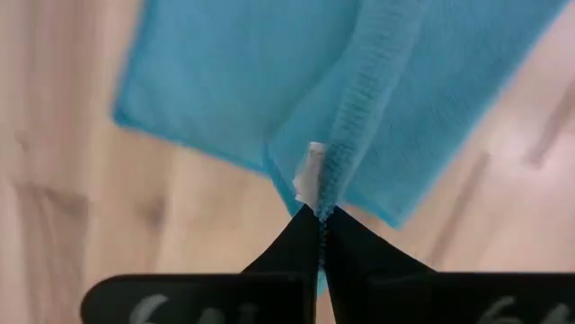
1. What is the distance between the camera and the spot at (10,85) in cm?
14.4
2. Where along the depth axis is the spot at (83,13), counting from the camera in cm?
13.5
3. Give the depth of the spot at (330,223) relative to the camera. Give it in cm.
8.6
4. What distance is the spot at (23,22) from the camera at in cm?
13.5
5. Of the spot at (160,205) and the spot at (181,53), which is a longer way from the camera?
spot at (160,205)
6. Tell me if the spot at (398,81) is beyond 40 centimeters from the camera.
No.
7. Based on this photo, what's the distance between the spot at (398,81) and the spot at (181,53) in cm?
11.5
